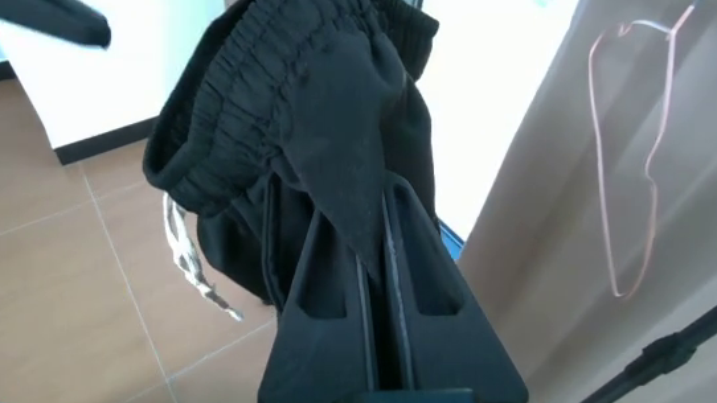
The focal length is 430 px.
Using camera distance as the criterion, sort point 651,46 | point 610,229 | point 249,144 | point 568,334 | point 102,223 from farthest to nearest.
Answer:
point 102,223, point 568,334, point 610,229, point 651,46, point 249,144

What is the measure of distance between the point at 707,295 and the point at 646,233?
15.4 centimetres

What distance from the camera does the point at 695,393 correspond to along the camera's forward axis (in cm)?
85.4

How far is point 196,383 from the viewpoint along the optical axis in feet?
3.737

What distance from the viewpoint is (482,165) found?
4.539ft

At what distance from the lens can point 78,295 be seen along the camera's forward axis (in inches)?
50.76

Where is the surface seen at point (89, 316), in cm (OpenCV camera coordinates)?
(-82.8, 35.4, 124.4)

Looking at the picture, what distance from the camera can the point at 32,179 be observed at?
1618 millimetres

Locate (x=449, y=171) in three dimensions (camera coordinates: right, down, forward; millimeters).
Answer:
(318, -107, 1521)

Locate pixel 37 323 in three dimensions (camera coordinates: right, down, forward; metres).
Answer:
(-0.972, 0.369, 1.212)

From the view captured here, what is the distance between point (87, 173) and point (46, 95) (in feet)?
1.087

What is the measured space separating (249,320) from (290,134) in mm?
1262

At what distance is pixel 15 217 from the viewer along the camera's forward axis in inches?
58.34

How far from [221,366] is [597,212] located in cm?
101.4

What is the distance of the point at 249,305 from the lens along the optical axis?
4.297ft

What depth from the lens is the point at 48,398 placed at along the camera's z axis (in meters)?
1.074

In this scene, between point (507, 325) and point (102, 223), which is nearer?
point (507, 325)

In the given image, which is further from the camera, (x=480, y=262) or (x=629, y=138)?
(x=480, y=262)

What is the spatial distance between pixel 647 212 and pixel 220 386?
108.1 cm

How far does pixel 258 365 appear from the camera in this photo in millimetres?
1189

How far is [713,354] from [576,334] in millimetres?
268

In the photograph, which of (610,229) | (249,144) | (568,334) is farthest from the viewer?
(568,334)
